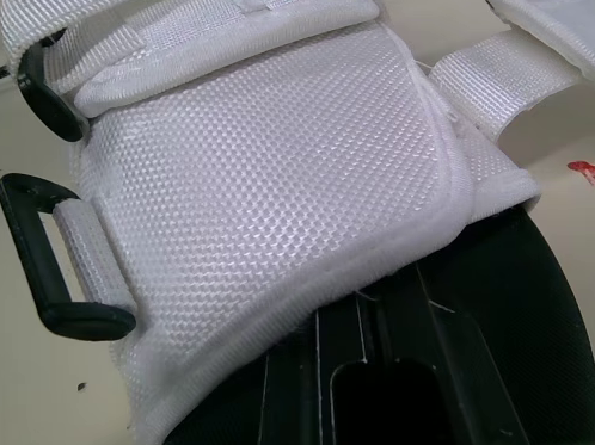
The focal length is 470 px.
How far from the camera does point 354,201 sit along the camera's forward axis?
0.070 meters

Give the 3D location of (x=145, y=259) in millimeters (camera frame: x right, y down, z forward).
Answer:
(-26, 6, 83)

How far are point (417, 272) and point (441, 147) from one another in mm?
22

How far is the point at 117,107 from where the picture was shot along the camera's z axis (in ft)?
0.307

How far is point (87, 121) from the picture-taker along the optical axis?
101 millimetres

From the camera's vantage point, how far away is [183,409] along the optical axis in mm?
79

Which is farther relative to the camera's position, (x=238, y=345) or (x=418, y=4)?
(x=418, y=4)

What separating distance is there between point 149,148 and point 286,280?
0.035m

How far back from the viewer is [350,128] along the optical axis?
0.080 metres

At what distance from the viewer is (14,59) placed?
96 mm

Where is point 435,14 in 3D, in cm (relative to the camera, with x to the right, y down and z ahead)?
(7.0, -10.6, 23.3)

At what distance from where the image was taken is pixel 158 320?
0.253ft

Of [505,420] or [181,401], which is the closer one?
[505,420]

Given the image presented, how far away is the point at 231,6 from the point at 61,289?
2.31 inches

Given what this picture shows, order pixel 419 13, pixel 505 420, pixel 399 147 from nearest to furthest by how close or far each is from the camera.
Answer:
pixel 505 420, pixel 399 147, pixel 419 13

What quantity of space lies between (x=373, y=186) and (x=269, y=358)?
0.029 m

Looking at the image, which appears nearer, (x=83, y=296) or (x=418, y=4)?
(x=83, y=296)

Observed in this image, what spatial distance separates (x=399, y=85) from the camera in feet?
0.293

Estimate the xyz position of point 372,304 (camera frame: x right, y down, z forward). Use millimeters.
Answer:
(11, 12, 66)

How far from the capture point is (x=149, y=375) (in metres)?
0.078

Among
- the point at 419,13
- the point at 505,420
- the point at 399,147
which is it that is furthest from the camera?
the point at 419,13

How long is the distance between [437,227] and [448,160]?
11mm

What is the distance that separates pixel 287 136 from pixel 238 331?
32mm
